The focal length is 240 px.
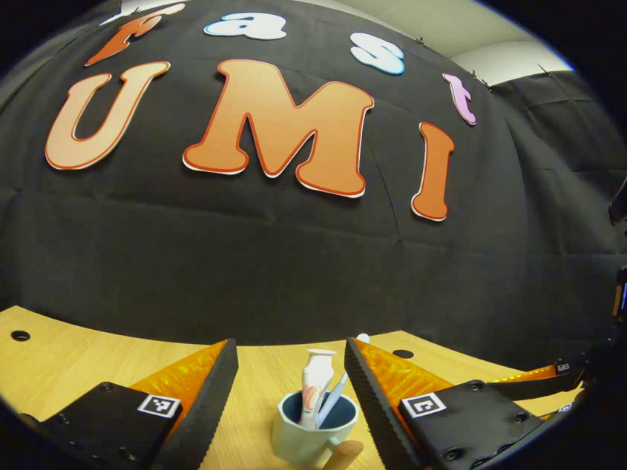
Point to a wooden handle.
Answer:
[342, 458]

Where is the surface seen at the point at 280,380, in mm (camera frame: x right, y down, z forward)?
(-56, 313, 368)

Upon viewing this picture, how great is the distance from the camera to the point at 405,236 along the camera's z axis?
2.097 feet

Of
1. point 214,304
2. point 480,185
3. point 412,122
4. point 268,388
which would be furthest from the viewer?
point 480,185

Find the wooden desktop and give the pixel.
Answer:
[69,365]

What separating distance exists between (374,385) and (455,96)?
109.9 cm

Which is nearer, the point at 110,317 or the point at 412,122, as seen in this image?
the point at 110,317

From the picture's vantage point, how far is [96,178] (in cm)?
31.7

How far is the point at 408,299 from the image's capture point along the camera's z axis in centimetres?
68.9

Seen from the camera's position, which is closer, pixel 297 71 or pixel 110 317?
pixel 110 317

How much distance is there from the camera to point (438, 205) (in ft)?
2.260

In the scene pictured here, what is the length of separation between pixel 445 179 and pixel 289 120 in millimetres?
554

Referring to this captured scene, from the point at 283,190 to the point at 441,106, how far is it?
73.4cm

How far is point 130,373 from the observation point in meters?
0.254

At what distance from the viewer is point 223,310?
458mm

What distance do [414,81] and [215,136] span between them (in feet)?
2.305

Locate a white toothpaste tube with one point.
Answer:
(315, 380)

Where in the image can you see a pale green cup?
(306, 436)

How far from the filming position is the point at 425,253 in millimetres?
691

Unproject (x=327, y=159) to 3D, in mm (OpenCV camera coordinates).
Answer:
(34, -193, 513)

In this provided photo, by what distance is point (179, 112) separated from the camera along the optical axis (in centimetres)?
37.3
